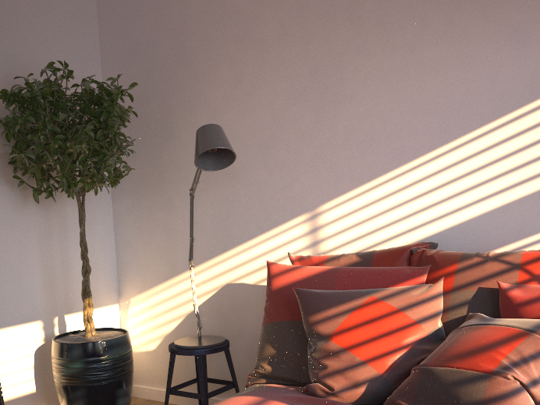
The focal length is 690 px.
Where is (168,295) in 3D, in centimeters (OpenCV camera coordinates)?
(-62, 57, 423)

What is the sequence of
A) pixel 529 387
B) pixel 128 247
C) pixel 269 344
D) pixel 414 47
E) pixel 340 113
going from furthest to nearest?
1. pixel 128 247
2. pixel 340 113
3. pixel 414 47
4. pixel 269 344
5. pixel 529 387

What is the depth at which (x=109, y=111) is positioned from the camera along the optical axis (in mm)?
3620

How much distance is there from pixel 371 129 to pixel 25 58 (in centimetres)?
201

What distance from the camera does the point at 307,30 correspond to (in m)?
3.60

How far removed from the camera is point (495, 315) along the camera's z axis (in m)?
2.64

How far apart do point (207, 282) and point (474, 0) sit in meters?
2.07

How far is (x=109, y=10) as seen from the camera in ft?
14.4

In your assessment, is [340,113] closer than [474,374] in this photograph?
No

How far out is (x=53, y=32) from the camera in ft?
13.7

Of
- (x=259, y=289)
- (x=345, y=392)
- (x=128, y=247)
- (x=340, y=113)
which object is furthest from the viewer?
(x=128, y=247)

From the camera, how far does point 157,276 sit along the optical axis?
4.28 m

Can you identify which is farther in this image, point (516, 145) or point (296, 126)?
point (296, 126)

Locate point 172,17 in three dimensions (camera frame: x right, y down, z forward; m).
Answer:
(-0.55, -1.05, 4.10)

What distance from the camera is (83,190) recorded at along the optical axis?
12.4 ft

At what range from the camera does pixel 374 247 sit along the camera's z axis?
11.2 feet

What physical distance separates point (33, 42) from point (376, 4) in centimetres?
196

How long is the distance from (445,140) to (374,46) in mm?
583

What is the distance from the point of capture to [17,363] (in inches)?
151

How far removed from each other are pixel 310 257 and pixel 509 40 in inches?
51.5

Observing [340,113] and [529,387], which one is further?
[340,113]

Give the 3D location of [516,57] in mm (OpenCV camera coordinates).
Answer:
(1051, -615, 3016)

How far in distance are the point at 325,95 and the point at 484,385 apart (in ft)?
6.26
